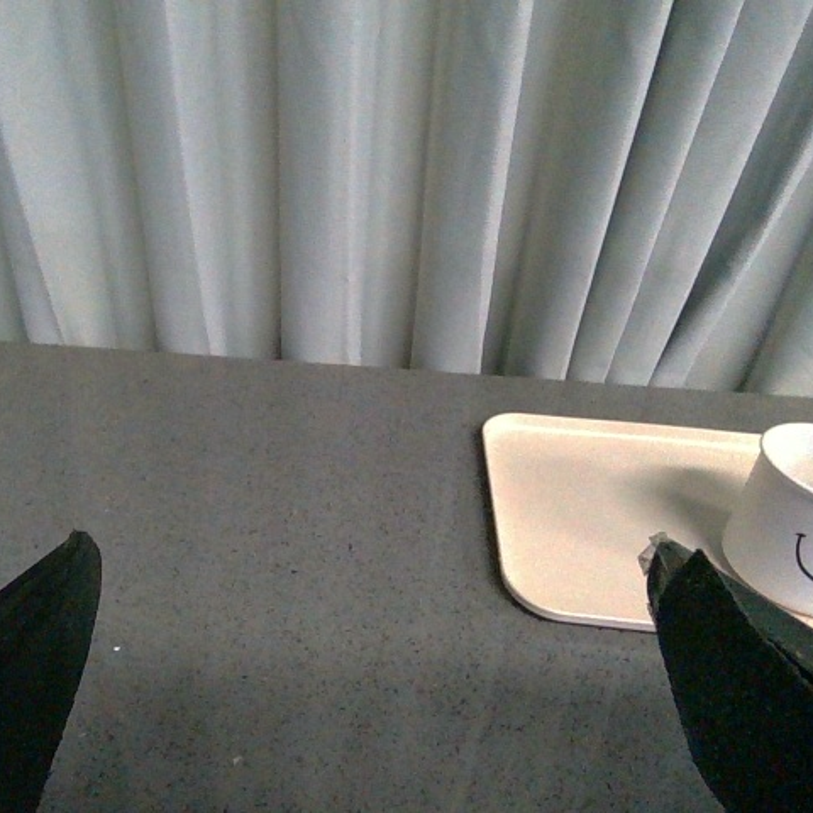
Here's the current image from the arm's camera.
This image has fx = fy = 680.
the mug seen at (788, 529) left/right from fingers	right: 25.7 cm
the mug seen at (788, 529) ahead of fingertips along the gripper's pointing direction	21.1 cm
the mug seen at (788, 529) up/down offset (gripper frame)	down: 16.9 cm
